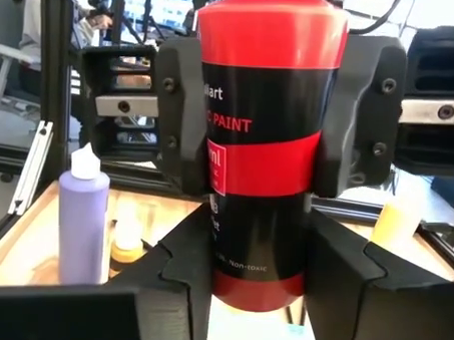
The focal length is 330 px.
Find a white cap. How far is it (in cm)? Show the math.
Pixel: (86, 163)
Endpoints: (85, 146), (85, 179)
Apparent size = 179 - 146 = 33 px
Actual size: about 3.2 cm
Depth = focal length * actual size / apparent size = 330 * 3.2 / 33 = 32.0 cm
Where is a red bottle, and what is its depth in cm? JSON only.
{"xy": [272, 29], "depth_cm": 6.4}
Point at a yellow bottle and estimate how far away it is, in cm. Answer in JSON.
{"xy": [126, 249], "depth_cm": 34.2}
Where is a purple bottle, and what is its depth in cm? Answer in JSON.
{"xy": [84, 184], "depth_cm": 32.7}
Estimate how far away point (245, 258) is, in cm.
8.4
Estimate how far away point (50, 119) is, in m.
0.525
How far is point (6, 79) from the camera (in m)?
1.722
